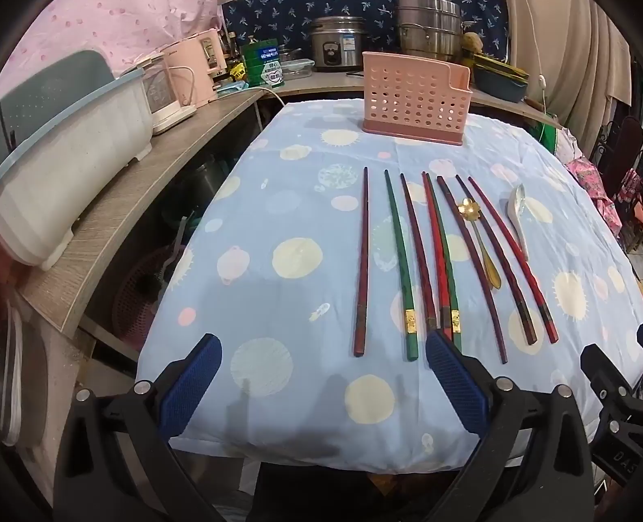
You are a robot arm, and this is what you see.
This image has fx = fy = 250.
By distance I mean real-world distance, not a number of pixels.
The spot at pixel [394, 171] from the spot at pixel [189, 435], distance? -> distance from the spot at pixel [394, 171] to the spot at pixel [189, 435] is roughly 363 mm
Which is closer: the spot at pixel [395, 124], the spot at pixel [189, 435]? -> For the spot at pixel [395, 124] versus the spot at pixel [189, 435], closer to the camera is the spot at pixel [189, 435].
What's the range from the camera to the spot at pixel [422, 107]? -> The distance from the camera to the spot at pixel [422, 107] comes out to 328 mm.
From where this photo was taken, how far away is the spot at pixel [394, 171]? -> The spot at pixel [394, 171] has a depth from the camera of 305 mm.
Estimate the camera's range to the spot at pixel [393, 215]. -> The picture puts the spot at pixel [393, 215] at a depth of 253 mm.
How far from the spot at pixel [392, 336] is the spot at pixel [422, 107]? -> In the real scene, the spot at pixel [422, 107] and the spot at pixel [392, 336] are separated by 360 mm, point to point.
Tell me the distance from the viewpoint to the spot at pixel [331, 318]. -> The range from the camera to the spot at pixel [331, 318] is 190 mm.
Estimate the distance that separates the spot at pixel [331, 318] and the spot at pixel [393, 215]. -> From the spot at pixel [331, 318] to the spot at pixel [393, 215] it is 131 mm.
